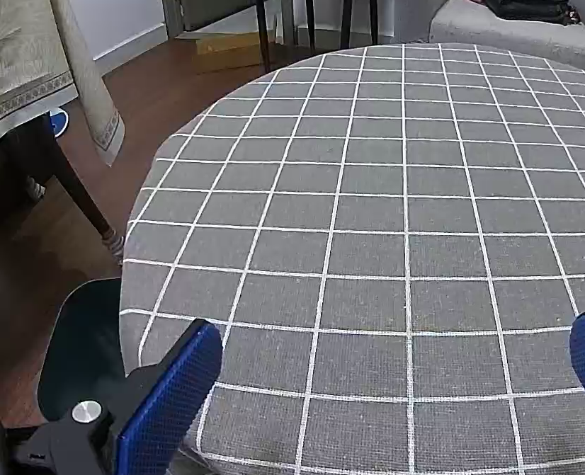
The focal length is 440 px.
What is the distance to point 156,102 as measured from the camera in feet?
5.42

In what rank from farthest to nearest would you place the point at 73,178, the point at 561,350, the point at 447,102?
the point at 73,178 > the point at 447,102 > the point at 561,350

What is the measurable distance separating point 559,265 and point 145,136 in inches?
57.53

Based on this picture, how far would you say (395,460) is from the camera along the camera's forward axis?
0.465ft

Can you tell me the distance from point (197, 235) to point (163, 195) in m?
0.05

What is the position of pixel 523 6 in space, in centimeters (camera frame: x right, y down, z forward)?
(63.0, -66.0, 97.9)

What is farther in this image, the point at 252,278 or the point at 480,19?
the point at 480,19

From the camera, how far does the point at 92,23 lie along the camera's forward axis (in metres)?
1.83

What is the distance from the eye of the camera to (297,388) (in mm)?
170

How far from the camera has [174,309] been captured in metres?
0.21

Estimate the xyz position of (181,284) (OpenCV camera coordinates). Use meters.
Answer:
(-0.058, 0.024, 0.219)

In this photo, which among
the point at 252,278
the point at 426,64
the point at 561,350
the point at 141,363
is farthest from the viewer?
the point at 426,64

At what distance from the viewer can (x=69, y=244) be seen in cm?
107.0

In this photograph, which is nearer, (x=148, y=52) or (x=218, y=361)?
(x=218, y=361)

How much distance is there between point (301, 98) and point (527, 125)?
0.622ft

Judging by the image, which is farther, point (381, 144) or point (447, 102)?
point (447, 102)

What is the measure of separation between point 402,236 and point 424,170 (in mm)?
64

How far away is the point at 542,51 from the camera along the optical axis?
897 mm

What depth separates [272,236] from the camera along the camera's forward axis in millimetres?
238

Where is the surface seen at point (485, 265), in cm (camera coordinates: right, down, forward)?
(9.6, 1.6, 20.3)

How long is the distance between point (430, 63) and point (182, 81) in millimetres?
1592

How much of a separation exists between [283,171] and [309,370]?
144 mm

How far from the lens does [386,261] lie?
0.21 m
